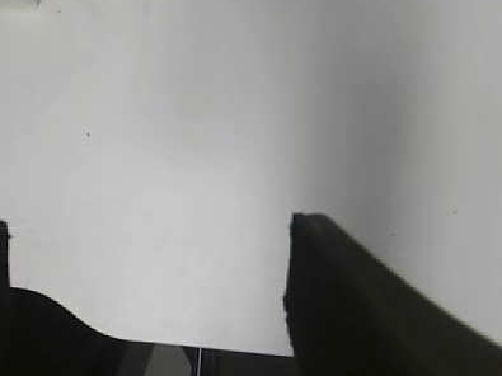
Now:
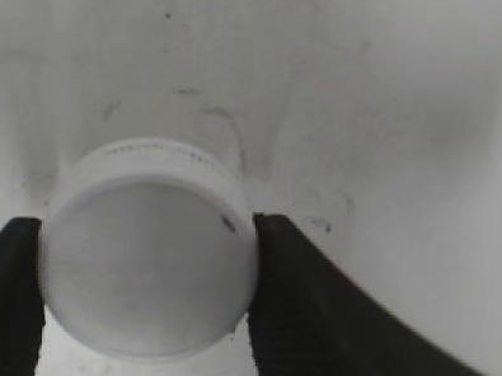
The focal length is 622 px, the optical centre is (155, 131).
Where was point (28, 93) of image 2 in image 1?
out of view
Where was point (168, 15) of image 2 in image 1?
out of view
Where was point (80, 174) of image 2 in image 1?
out of view
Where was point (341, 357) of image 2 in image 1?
on the gripper
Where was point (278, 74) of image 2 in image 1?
out of view
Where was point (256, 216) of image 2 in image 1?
on the gripper
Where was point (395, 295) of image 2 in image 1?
out of view
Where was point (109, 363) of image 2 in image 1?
out of view
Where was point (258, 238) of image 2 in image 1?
on the gripper
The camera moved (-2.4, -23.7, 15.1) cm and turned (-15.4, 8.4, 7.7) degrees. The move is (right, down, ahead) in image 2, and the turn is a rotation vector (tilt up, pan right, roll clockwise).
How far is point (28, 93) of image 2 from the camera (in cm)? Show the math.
Same point in image 1: out of view, so can't triangulate
Estimated depth: about 12.3 cm
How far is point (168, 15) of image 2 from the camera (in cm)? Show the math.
Same point in image 1: out of view, so can't triangulate
Estimated depth: about 11.9 cm
